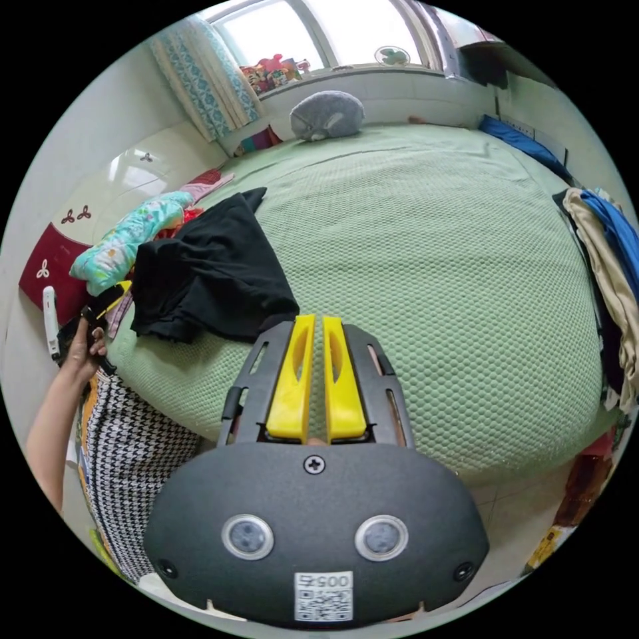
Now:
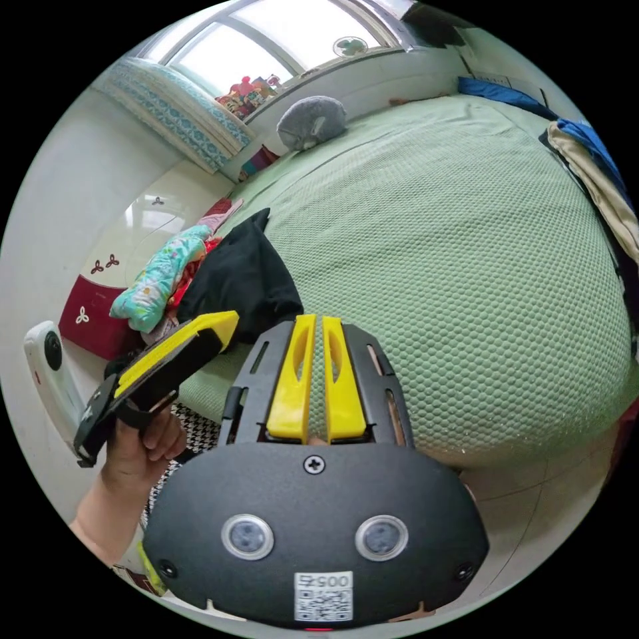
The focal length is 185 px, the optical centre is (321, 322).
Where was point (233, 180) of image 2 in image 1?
[228, 153]
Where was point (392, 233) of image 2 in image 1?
[406, 248]
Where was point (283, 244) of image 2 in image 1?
[277, 230]
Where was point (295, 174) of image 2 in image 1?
[299, 161]
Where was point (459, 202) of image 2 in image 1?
[475, 236]
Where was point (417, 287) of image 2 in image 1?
[430, 312]
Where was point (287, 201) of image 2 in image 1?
[287, 186]
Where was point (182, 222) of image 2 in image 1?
[164, 185]
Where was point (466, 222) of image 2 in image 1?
[480, 258]
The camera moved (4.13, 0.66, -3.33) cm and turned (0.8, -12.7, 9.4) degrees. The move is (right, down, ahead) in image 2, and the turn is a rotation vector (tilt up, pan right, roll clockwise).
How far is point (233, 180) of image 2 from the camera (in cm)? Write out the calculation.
Match in image 1: (228, 153)
Lens distortion: too large to triangulate
Depth: about 129.5 cm
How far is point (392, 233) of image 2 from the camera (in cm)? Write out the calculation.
Match in image 1: (406, 248)
Lens distortion: too large to triangulate
Depth: about 21.6 cm
